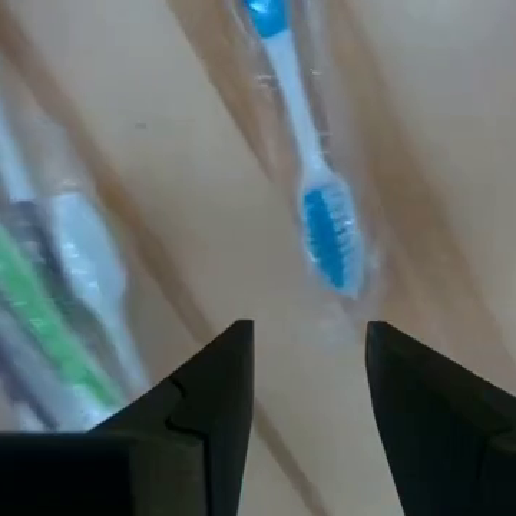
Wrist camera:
(1) The toothbrush at (334, 245) is the target. How far do I shift sideways and vertically to align, in m? Count right and up as positive.
Solution: 0.008, 0.016
(2) Along the gripper's forward direction, how far do the fingertips have left to the toothbrush at (334, 245), in m?
Solution: 0.020
